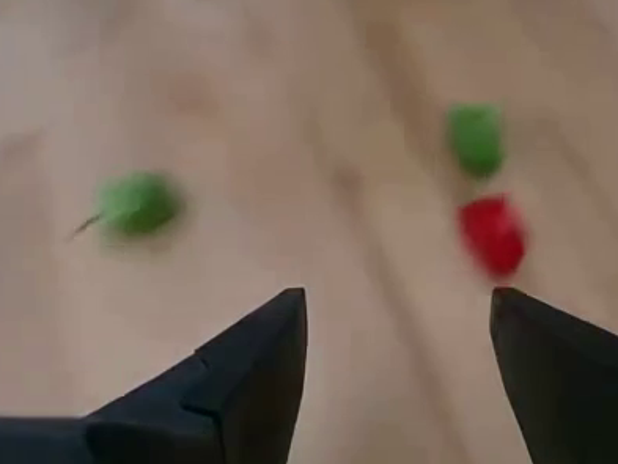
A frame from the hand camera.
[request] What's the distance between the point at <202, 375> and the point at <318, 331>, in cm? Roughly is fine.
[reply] Approximately 17 cm
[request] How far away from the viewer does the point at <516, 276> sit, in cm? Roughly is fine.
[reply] Approximately 24 cm
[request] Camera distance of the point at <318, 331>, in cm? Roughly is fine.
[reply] Approximately 23 cm
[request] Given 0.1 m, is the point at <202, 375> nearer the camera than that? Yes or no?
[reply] Yes
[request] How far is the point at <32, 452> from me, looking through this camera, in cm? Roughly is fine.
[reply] Approximately 4 cm
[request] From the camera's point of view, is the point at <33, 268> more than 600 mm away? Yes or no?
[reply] No
